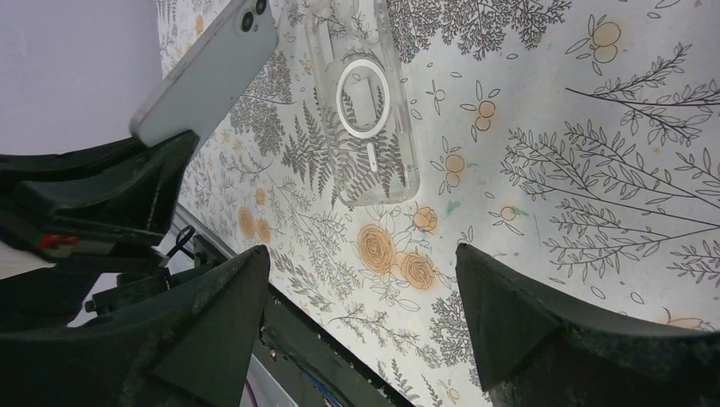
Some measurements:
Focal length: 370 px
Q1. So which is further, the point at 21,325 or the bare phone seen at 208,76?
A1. Probably the bare phone seen at 208,76.

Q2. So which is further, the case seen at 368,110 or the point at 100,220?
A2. Probably the case seen at 368,110.

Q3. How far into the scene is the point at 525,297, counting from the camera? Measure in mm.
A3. Somewhere near 89 millimeters.

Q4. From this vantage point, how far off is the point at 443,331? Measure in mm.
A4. Roughly 253 millimeters.

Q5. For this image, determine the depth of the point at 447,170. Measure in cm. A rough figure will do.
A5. Around 23 centimeters.

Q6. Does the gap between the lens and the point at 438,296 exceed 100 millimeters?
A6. yes

